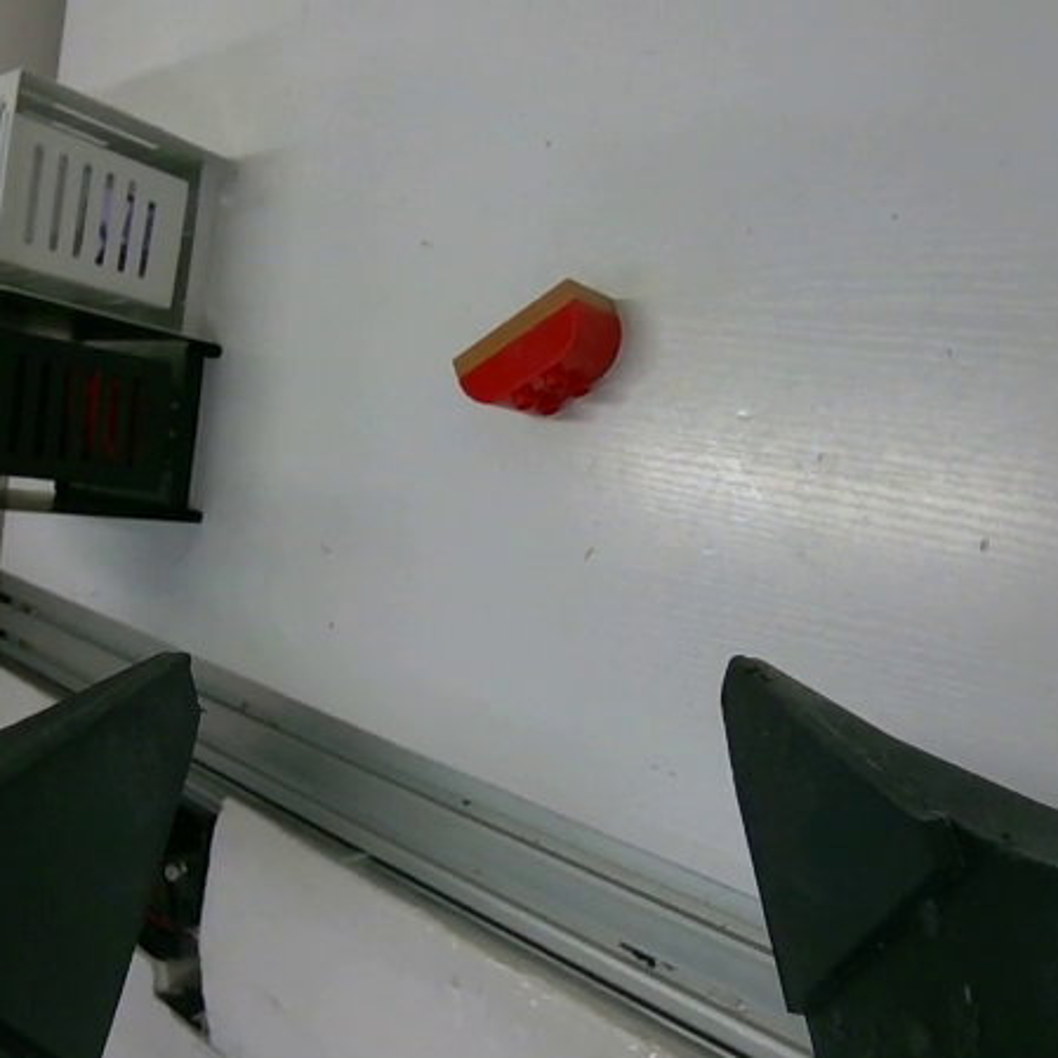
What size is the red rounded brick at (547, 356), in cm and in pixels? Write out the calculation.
Physical size ≈ 6.6 cm
Edge pixels: (481, 404), (617, 307)
Size in pixels = √((617 − 481)² + (404 − 307)²) = 167 px
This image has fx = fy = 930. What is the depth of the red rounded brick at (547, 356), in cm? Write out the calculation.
Depth = focal length × physical size ÷ size in pixels = 930 × 6.6 ÷ 167 = 36.8 cm
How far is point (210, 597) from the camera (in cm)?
54.5
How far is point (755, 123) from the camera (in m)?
0.336
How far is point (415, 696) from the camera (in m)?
0.436
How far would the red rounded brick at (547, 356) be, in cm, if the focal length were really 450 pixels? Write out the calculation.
Depth = focal length × physical size ÷ size in pixels = 450 × 6.6 ÷ 167 = 17.8 cm
